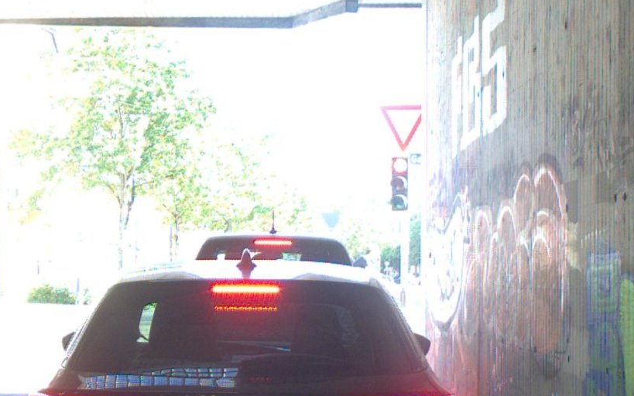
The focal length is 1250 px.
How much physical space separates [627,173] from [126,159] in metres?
47.1

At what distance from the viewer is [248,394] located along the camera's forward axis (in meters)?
4.20

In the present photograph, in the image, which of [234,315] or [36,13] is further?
[36,13]

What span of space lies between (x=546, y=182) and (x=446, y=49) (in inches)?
203

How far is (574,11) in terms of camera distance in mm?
8692

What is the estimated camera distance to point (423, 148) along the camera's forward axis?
15996 mm

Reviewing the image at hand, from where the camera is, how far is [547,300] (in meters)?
9.37

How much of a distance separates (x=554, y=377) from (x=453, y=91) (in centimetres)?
525

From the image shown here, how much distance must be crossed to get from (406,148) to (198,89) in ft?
126

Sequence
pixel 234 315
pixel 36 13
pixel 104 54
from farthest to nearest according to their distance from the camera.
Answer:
pixel 104 54 → pixel 36 13 → pixel 234 315

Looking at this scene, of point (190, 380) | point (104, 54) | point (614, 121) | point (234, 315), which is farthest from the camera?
point (104, 54)

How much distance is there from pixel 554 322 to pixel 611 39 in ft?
7.71

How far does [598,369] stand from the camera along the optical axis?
26.1 feet

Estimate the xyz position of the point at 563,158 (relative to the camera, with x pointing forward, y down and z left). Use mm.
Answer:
(8911, -268, -1753)

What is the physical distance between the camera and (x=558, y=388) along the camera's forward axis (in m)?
9.07

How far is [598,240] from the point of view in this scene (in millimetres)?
8035

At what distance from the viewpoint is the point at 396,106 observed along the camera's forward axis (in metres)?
19.8

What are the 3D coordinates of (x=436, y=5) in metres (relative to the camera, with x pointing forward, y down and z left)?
(15.17, -2.21, -1.43)

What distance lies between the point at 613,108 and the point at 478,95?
4576 millimetres

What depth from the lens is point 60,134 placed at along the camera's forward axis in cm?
5684

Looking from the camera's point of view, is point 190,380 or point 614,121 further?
point 614,121

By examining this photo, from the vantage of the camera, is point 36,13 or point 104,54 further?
point 104,54

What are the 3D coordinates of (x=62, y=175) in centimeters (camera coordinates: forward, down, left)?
(5807, -96, 1185)
